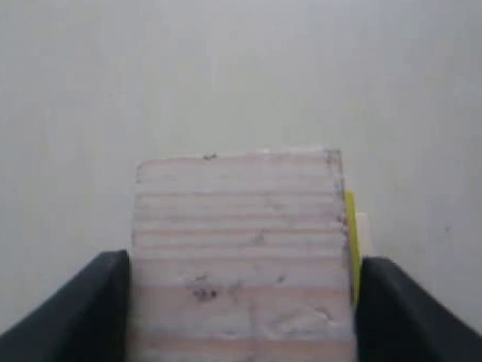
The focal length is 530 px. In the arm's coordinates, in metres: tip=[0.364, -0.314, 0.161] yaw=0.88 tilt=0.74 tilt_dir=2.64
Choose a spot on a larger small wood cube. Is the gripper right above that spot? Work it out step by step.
Larger small wood cube: at (241, 263)
Going straight down, the gripper lands at: (251, 294)
Gap right in the image ≈ -0.001 m
Gap up in the image ≈ 0.006 m
Image right, in the arm's axes = (cos(yaw), sin(yaw)) = (cos(0.88), sin(0.88)) = (0.637, 0.771)
Image up, in the arm's axes = (-sin(yaw), cos(yaw)) = (-0.771, 0.637)
Move = gap right * image right + gap up * image up = -0.001 * (0.637, 0.771) + 0.006 * (-0.771, 0.637) = (-0.005, 0.003) m
New position = tip + move = (0.364, -0.314) + (-0.005, 0.003) = (0.359, -0.311) m
Length of the move = sqrt((-0.005)^2 + 0.003^2) = 0.006 m
Lined up (within 0.02 m)? 0.006 < 0.02, so yes
